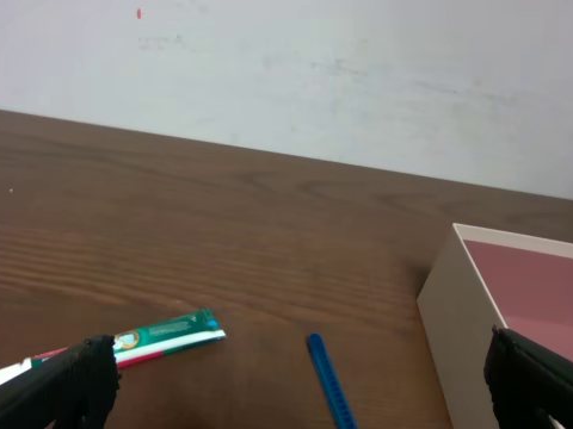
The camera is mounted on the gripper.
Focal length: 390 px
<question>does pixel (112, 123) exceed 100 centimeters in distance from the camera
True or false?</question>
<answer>False</answer>
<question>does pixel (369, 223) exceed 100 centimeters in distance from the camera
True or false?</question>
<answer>False</answer>
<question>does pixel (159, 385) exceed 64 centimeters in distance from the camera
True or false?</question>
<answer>False</answer>
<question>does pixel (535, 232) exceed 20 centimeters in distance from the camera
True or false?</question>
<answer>True</answer>
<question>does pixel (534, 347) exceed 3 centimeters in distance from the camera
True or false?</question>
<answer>True</answer>
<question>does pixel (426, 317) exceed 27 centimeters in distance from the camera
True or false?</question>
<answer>True</answer>
